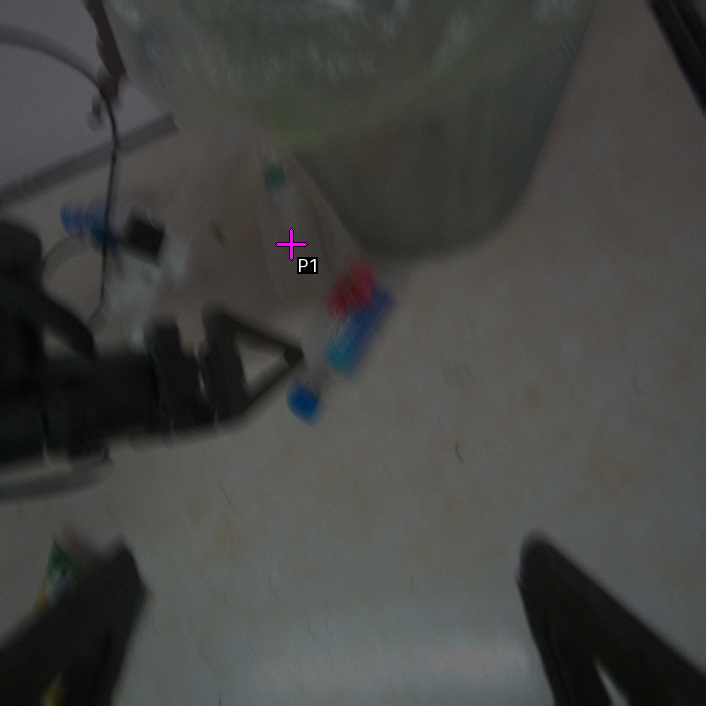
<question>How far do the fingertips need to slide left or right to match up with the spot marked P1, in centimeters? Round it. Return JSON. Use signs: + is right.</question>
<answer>{"right_cm": -3}</answer>
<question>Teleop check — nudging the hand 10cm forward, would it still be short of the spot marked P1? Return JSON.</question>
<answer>{"estimate": true}</answer>
